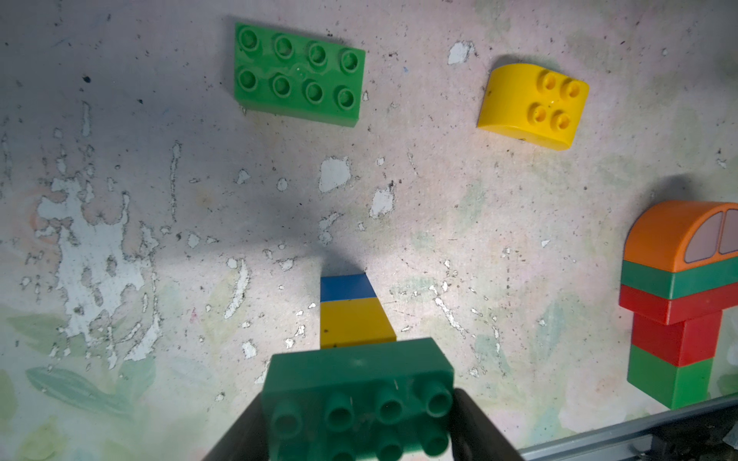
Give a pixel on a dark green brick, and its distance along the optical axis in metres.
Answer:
(358, 383), 0.077 metres

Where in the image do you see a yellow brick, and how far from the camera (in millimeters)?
(356, 321), 120 millimeters

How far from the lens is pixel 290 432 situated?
0.073 meters

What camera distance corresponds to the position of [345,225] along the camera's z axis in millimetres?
169

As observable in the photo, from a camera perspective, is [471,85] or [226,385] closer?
[471,85]

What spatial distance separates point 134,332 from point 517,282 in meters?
0.267

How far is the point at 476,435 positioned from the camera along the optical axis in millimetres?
71

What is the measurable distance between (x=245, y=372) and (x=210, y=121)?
0.505ft

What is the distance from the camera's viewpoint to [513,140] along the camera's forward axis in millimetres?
171

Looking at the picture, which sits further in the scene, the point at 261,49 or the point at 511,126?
the point at 511,126

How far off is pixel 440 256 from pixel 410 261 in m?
0.022

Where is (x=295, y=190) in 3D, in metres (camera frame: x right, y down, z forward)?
(-0.041, -0.032, 0.160)

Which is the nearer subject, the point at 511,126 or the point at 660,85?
the point at 511,126

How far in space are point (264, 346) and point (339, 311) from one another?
84mm

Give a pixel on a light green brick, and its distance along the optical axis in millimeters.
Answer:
[297,73], 131 millimeters

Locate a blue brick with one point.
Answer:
[348,287]

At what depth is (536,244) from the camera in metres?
0.191

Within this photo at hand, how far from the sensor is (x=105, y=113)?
13.9 centimetres

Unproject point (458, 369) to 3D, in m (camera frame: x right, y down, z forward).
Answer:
(0.078, 0.092, 0.208)

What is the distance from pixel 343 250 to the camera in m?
0.173

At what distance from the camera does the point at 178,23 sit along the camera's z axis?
0.442 feet
